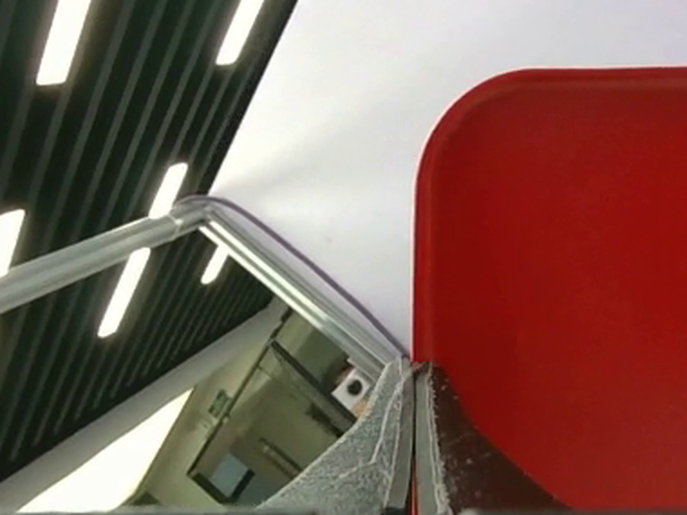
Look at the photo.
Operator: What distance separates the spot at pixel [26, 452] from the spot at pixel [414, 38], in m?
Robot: about 4.18m
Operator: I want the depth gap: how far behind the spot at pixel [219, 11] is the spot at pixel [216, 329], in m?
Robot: about 2.64m
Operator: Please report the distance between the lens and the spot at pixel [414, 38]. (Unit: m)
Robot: about 0.85m
